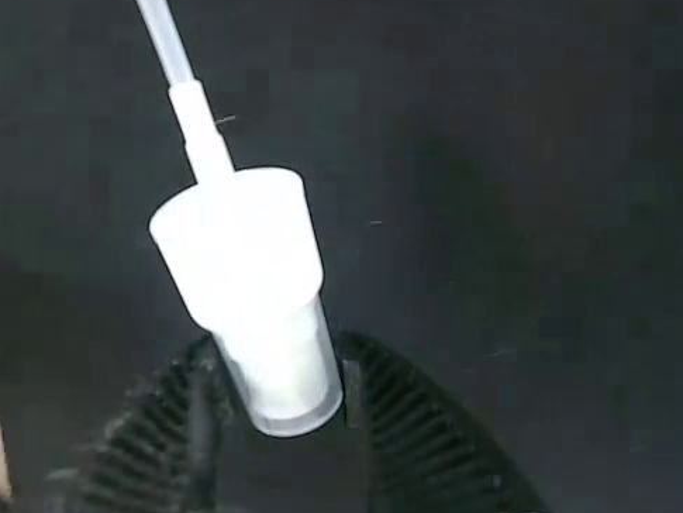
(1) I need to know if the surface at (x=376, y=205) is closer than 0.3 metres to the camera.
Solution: Yes
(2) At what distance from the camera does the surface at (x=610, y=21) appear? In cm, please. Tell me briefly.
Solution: The distance between the lens and the surface at (x=610, y=21) is 17.0 centimetres.
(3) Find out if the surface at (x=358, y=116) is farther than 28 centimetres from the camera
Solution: No
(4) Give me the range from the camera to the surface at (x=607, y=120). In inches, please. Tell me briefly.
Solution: The surface at (x=607, y=120) sits 7.1 inches from the camera.
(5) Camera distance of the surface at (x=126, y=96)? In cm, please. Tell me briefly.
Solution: The depth of the surface at (x=126, y=96) is 16.4 centimetres.
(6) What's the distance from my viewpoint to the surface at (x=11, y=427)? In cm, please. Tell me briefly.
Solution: In camera coordinates, the surface at (x=11, y=427) has a depth of 20.1 centimetres.
